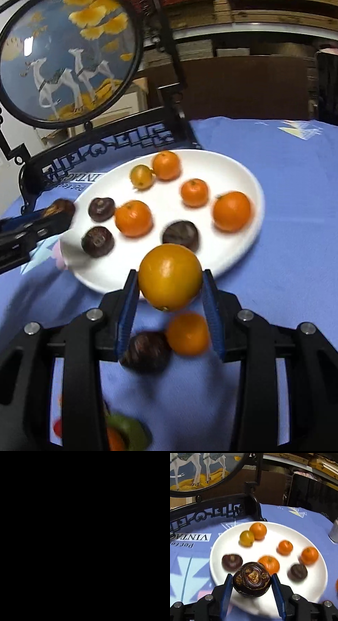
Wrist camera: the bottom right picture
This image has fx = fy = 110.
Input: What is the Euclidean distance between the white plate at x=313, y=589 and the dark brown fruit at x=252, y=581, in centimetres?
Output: ~15.2 cm
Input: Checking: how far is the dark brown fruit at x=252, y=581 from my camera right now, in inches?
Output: ~4.1 in
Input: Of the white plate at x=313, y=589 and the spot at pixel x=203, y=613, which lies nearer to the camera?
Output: the spot at pixel x=203, y=613
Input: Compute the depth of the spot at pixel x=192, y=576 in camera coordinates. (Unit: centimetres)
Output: ~18.8 cm
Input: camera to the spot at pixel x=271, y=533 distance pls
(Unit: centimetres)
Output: ~31.4 cm
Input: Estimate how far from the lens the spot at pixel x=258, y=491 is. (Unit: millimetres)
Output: ~1001 mm
